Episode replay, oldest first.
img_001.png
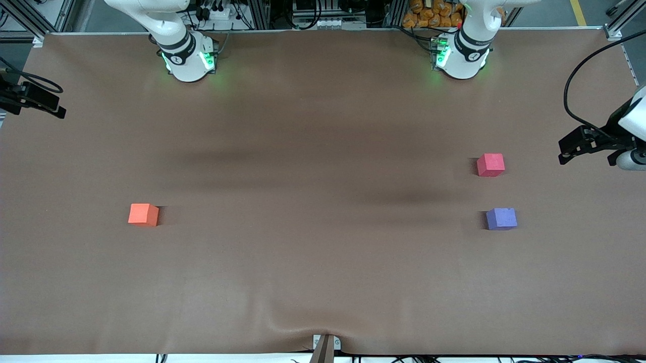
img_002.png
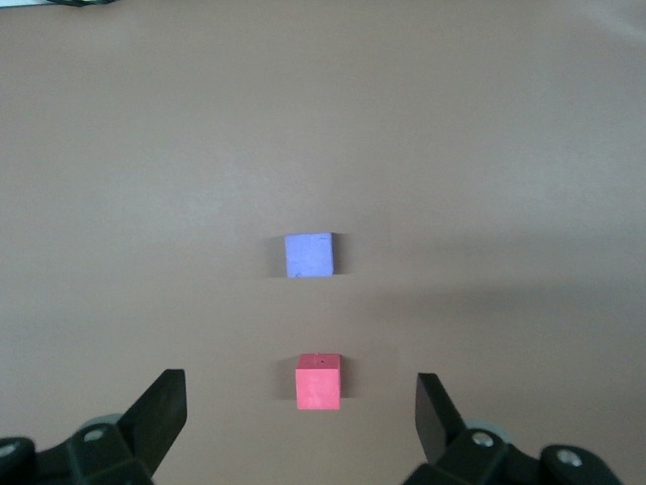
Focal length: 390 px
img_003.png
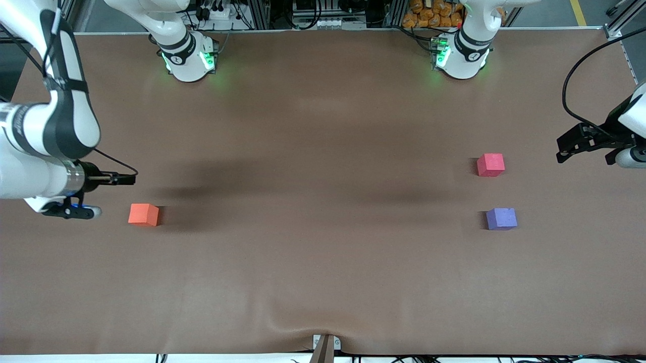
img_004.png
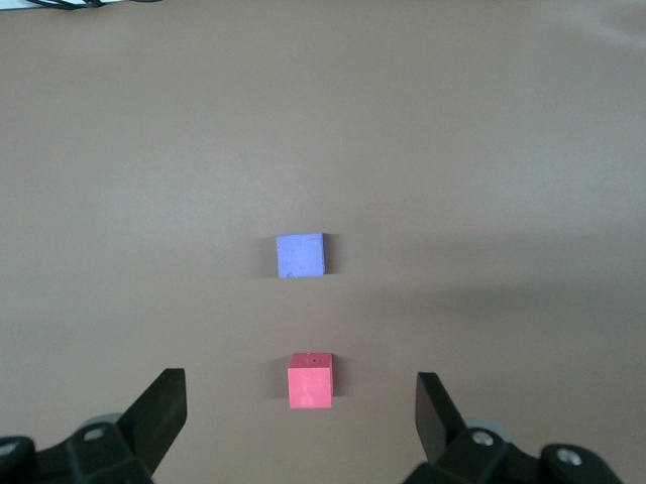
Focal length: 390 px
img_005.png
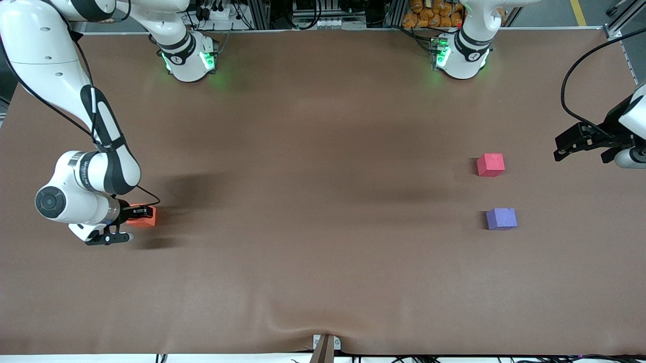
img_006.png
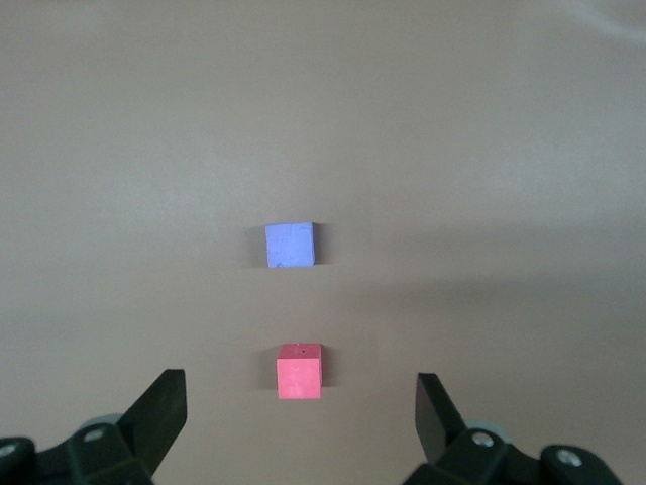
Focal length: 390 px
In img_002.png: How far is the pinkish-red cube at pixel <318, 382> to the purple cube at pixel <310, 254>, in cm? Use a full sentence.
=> Taking depth into account, the pinkish-red cube at pixel <318, 382> and the purple cube at pixel <310, 254> are 17.9 cm apart.
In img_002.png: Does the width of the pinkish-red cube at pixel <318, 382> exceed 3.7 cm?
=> Yep.
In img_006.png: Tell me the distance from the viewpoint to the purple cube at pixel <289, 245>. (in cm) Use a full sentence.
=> Seen from the camera, the purple cube at pixel <289, 245> lies at a depth of 52.6 cm.
